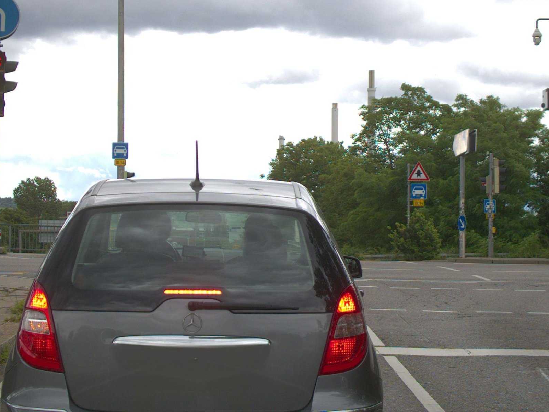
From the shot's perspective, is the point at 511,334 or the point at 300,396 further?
the point at 511,334

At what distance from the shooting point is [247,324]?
509 cm

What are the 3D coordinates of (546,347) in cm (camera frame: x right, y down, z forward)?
(278, 143, 1205)

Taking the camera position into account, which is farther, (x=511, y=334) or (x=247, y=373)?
(x=511, y=334)

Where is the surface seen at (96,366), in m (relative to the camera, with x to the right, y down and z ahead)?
(-0.76, 0.68, 5.03)

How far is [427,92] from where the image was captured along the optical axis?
74.5 m

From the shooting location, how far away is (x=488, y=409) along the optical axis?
8391 millimetres

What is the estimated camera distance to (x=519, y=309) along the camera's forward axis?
1647cm

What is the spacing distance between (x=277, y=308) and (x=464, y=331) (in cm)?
850

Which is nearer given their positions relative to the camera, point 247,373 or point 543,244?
point 247,373

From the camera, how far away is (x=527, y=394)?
359 inches

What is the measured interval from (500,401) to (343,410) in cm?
403

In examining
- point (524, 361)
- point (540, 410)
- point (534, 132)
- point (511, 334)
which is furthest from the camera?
point (534, 132)

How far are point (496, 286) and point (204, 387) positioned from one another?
16.2 metres

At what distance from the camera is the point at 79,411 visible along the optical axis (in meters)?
5.07

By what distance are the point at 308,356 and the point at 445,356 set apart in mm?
6348

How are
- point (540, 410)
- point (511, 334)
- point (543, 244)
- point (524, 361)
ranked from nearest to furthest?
point (540, 410) < point (524, 361) < point (511, 334) < point (543, 244)

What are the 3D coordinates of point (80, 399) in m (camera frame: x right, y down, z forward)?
(-0.84, 0.83, 5.05)

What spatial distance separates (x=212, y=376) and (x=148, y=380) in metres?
0.28

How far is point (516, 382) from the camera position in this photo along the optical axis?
968 cm

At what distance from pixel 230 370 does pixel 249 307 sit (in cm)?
29

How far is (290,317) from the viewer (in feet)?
16.7

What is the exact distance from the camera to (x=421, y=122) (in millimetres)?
72069
